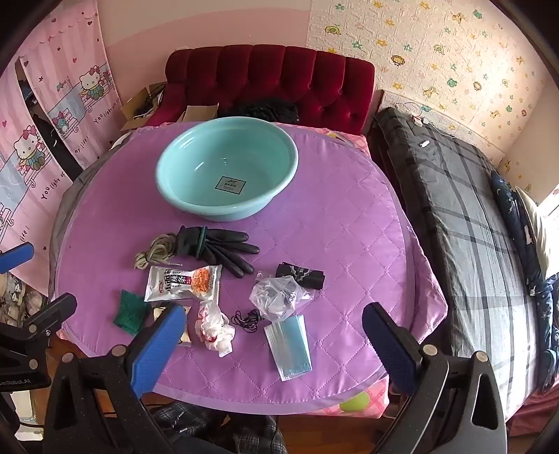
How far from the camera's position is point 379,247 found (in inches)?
15.28

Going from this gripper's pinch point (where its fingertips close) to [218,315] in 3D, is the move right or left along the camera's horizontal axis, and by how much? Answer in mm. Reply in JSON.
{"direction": "left", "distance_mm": 83}

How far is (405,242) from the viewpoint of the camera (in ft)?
1.296

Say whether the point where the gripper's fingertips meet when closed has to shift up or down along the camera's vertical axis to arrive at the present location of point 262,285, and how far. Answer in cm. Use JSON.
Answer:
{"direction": "down", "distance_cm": 2.4}

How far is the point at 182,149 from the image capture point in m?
0.404

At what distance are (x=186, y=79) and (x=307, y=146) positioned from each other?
3.390 ft

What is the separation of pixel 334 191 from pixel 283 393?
0.407 metres

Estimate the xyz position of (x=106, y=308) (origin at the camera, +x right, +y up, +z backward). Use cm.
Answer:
(-33.4, -13.1, -31.2)

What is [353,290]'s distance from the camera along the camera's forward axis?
0.349 m

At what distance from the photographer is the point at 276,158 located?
42.6 cm

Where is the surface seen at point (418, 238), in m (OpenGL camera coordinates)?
(0.616, 0.017, -0.780)

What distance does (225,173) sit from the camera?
46.5 centimetres

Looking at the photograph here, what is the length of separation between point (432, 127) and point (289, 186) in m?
1.402

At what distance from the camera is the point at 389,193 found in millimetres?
453

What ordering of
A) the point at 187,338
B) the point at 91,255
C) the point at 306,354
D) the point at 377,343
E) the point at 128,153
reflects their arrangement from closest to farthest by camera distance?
the point at 377,343 → the point at 306,354 → the point at 187,338 → the point at 91,255 → the point at 128,153

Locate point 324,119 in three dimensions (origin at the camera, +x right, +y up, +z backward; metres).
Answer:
(0.287, 0.730, -1.108)

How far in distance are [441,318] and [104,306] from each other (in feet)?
2.126

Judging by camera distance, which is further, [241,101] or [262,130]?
[241,101]

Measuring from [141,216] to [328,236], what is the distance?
40.0 cm

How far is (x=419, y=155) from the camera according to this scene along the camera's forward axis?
88.6cm

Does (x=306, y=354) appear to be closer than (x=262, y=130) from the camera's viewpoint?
Yes

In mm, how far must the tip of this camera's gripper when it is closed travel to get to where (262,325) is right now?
220

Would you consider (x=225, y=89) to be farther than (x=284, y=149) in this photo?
Yes

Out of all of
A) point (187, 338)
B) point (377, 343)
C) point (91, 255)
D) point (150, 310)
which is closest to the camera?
point (377, 343)

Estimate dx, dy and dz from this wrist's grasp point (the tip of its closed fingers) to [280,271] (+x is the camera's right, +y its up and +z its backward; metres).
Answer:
(0.006, -0.010, -0.215)

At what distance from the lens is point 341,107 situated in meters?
1.034

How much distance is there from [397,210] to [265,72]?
1052 mm
